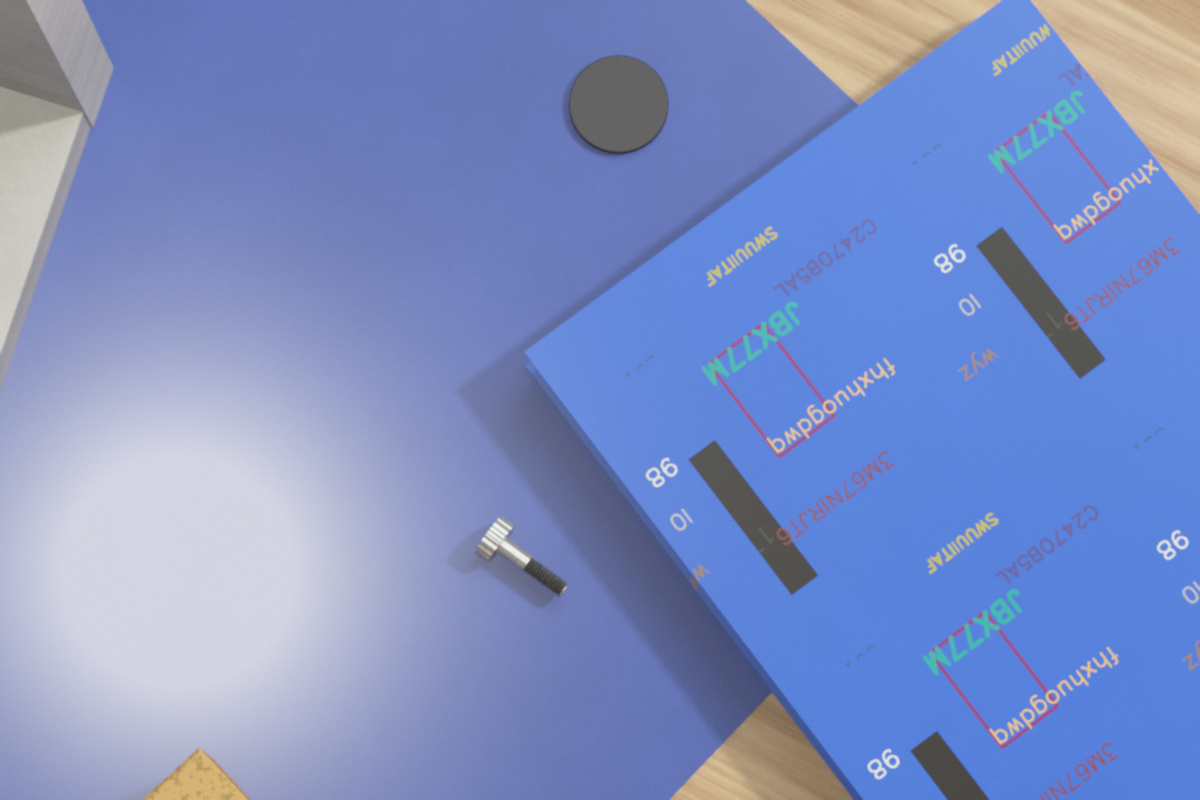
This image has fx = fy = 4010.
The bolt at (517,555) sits 0.832 m from the camera.
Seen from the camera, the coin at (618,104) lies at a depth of 0.853 m.
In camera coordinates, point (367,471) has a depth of 0.842 m.
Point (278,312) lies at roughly 0.847 m from the camera.
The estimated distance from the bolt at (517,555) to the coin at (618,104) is 0.100 m.
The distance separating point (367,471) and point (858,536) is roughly 0.104 m.
